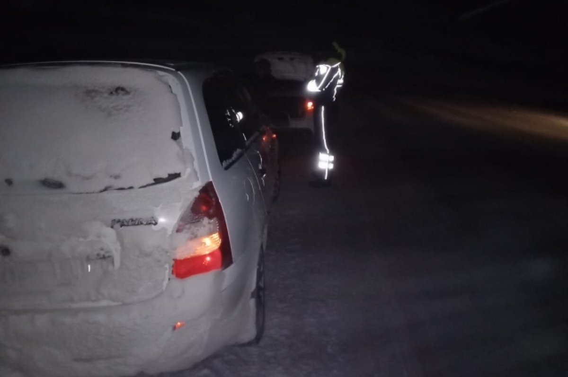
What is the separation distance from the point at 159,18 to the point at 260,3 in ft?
71.0

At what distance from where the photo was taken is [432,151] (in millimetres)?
12438

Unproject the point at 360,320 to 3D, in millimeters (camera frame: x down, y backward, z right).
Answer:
(1037, -4812, 604)

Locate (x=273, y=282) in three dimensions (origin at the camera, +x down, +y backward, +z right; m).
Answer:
(0.85, -5.56, -0.10)

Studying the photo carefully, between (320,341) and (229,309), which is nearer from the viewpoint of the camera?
(229,309)

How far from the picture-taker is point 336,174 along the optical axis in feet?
33.8

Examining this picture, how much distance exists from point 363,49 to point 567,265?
55007mm

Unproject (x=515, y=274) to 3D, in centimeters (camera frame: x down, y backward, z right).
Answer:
(82, -583, 220)

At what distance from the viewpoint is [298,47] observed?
168 feet

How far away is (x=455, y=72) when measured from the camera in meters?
40.6

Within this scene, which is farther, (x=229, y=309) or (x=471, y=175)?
(x=471, y=175)

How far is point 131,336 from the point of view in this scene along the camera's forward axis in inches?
125

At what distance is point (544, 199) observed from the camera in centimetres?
855

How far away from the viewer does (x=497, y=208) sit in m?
8.12

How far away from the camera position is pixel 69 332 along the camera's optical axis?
10.2 feet

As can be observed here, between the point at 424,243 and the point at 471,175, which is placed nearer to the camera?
the point at 424,243

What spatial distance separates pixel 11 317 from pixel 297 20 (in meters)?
73.1

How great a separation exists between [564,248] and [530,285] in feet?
4.28

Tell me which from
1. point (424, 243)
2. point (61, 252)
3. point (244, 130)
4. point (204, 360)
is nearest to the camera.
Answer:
point (61, 252)

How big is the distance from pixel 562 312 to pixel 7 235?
422cm

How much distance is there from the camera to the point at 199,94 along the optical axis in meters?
3.76

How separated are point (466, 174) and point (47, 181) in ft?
27.0

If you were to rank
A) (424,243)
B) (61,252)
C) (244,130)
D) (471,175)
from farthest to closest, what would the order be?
(471,175) > (424,243) > (244,130) > (61,252)
